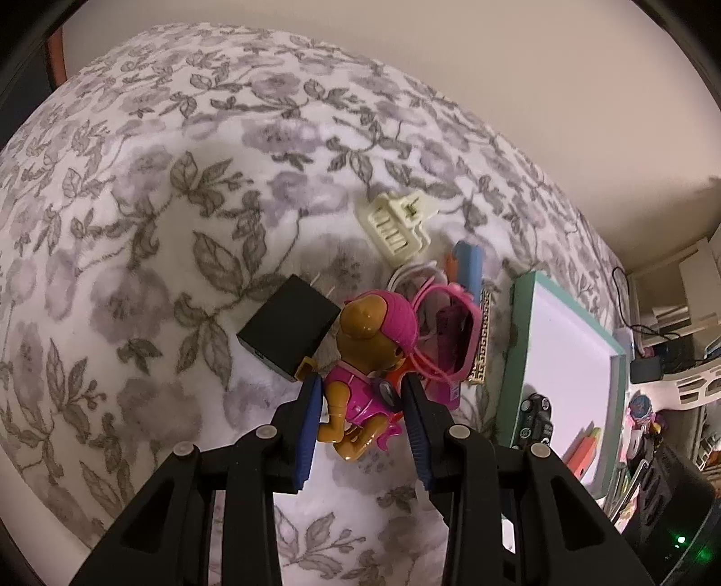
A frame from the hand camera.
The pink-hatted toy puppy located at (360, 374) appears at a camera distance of 12 cm.
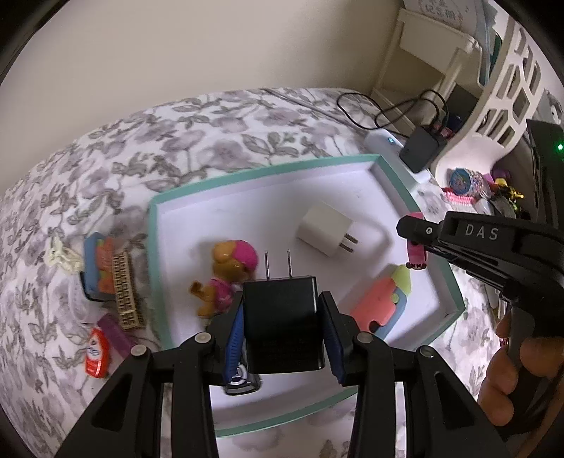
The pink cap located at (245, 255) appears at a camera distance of 17 cm.
